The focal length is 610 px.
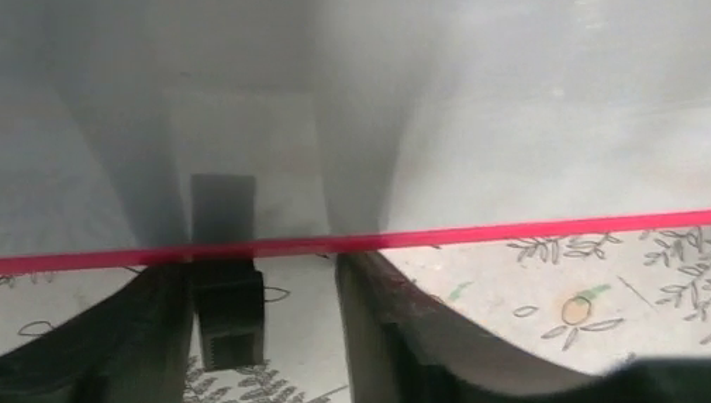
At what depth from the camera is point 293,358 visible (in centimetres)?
16.1

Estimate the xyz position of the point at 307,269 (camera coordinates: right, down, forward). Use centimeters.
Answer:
(-1.3, 1.7, 15.5)

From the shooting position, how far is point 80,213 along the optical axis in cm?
13.4

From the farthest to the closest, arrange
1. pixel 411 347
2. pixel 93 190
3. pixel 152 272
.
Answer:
pixel 93 190 > pixel 152 272 > pixel 411 347

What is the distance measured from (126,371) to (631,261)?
0.468 feet

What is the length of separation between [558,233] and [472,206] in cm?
2.7

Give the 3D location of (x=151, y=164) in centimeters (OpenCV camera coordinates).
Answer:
(-4.6, -0.8, 13.2)

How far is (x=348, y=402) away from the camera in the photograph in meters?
0.17

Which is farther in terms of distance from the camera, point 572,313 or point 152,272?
point 572,313

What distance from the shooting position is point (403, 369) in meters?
0.08

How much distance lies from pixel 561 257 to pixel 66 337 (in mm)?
128

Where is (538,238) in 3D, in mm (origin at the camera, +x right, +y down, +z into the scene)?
(47, 10, 165)

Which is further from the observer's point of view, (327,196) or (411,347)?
(327,196)

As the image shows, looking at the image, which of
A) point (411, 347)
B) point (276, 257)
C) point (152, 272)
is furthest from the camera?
point (276, 257)

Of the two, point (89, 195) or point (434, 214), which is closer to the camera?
point (89, 195)

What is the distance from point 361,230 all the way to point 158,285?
60 millimetres

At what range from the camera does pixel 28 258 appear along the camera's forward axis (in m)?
0.14

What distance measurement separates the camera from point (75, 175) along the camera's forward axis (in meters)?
0.13

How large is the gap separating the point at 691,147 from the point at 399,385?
11.7 centimetres

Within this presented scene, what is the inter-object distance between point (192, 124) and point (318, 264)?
0.158ft

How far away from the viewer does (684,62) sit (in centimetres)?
14.5

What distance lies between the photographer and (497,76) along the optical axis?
5.54 inches

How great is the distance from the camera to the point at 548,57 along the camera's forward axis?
142 millimetres
